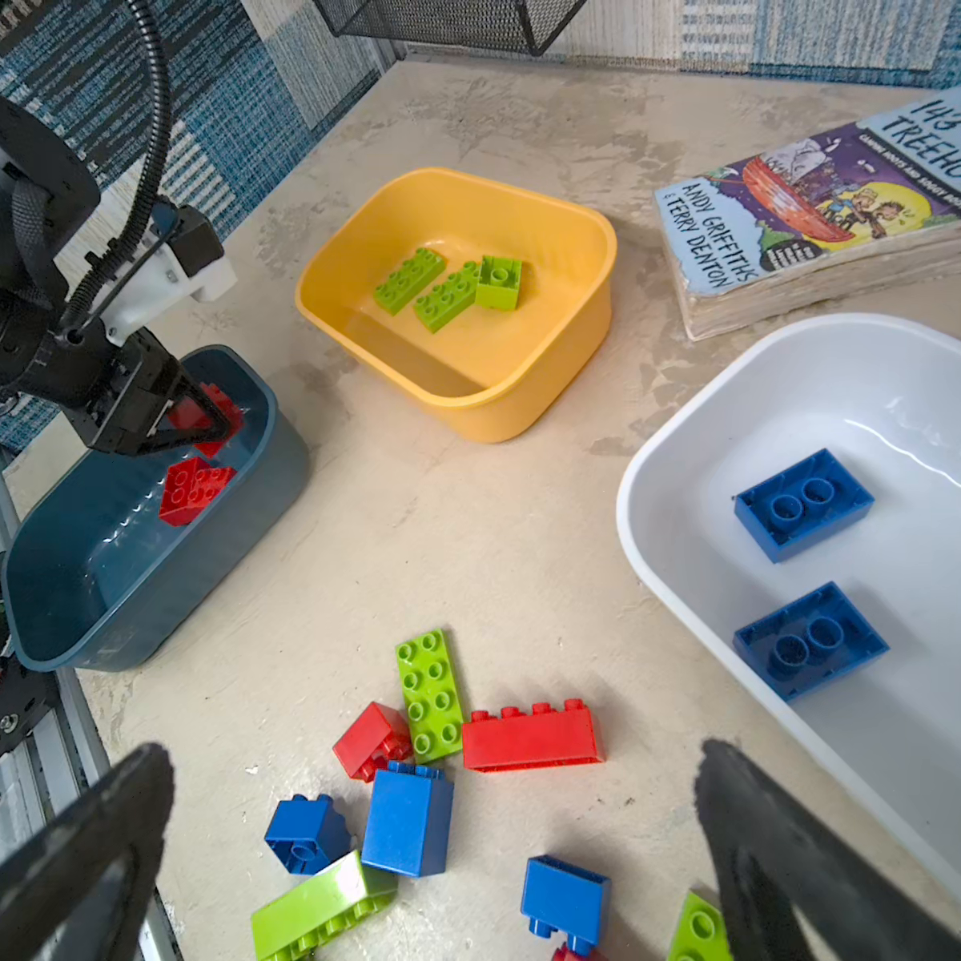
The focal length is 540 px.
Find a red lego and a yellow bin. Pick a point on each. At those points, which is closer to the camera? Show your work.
Red lego: pixel (548, 738), depth ≈ 25.8 cm
Yellow bin: pixel (472, 208), depth ≈ 45.2 cm
Compare the depths: 25.8 < 45.2
Answer: red lego
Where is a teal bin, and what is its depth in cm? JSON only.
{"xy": [110, 575], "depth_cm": 47.6}
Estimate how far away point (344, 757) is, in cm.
29.8
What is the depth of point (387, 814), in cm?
27.2
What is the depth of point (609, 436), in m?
0.356
